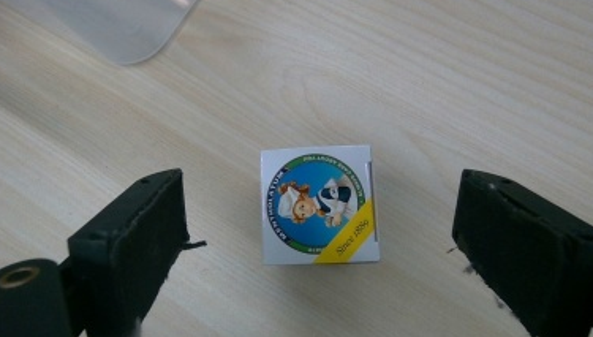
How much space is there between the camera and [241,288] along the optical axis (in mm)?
189

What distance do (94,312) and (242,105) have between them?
15.8cm

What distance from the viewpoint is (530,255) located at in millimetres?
72

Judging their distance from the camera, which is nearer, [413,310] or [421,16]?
[413,310]

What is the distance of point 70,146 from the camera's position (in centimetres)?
20.8

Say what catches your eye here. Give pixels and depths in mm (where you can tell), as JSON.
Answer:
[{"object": "small white box", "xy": [320, 206], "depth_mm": 130}, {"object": "clear box", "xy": [125, 24]}]

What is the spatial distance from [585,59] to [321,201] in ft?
0.651

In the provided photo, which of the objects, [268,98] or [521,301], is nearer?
[521,301]

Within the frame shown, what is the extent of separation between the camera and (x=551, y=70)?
208mm

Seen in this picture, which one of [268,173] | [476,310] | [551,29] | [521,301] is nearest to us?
[521,301]

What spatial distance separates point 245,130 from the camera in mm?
206

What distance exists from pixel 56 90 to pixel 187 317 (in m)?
0.164

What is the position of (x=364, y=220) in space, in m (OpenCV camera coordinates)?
(0.026, 0.020, 0.130)

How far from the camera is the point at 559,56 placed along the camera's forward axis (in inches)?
8.23

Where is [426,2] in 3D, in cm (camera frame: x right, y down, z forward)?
(8.3, -10.6, 21.9)

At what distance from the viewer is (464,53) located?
211 mm

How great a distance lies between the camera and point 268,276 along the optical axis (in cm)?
19.0

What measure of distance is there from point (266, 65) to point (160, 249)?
0.515 ft
